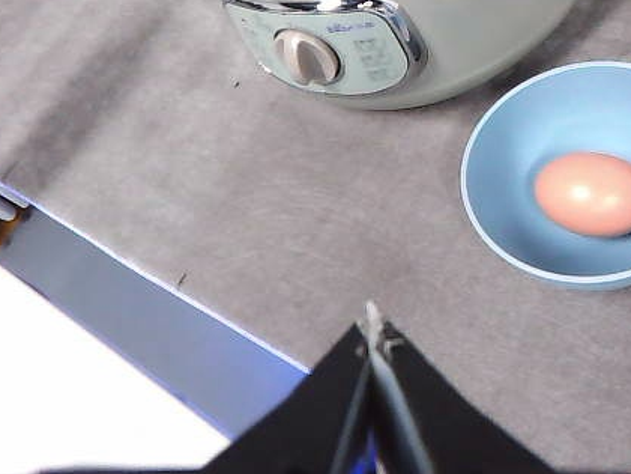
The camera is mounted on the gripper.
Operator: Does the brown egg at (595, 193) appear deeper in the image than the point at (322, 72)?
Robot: No.
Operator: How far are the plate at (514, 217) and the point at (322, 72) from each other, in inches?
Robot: 5.3 inches.
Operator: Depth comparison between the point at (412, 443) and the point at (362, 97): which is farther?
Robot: The point at (362, 97).
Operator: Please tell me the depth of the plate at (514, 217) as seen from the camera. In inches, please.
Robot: 13.9 inches.
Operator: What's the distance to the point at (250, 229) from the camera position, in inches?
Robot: 17.7 inches.
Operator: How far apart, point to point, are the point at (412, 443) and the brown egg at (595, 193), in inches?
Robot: 10.6 inches.
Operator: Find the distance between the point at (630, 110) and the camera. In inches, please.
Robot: 13.3 inches.
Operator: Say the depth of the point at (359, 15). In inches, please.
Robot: 13.4 inches.
